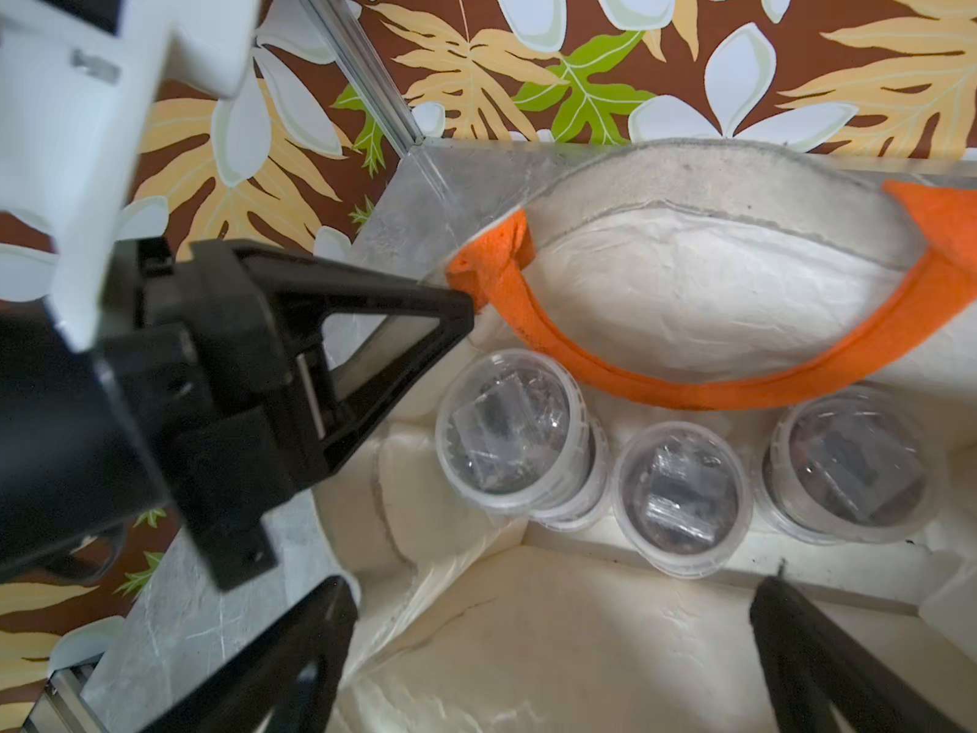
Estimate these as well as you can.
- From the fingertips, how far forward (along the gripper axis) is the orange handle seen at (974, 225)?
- Looks like 4.5 cm.
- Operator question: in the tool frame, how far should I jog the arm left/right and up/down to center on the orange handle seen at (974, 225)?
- It's 10.6 cm right and 7.1 cm up.
